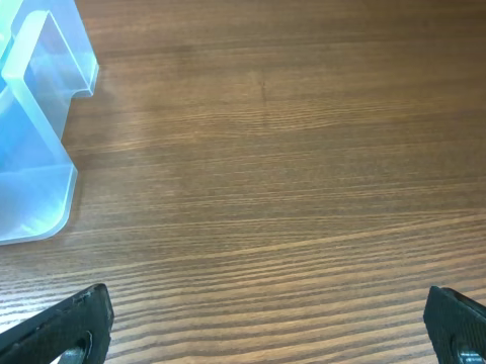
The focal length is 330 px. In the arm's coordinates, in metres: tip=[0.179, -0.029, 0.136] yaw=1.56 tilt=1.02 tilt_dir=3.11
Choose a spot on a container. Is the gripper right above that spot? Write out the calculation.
Container: at (26, 62)
Where the gripper would land: (269, 357)
Offset right in the picture ≈ -0.179 m
Offset up in the picture ≈ 0.174 m
Picture right, in the arm's axes = (cos(yaw), sin(yaw)) = (cos(1.56), sin(1.56)) = (0.011, 1.000)
Picture up, in the arm's axes = (-sin(yaw), cos(yaw)) = (-1.000, 0.011)
Move = offset right · picture right + offset up · picture up = -0.179 · (0.011, 1.000) + 0.174 · (-1.000, 0.011) = (-0.176, -0.177) m
Target = tip + move = (0.179, -0.029) + (-0.176, -0.177) = (0.003, -0.206) m
Distance to move = √((-0.176)² + (-0.177)²) = 0.250 m
Lined up (within 0.02 m)? 0.250 ≥ 0.02, so no
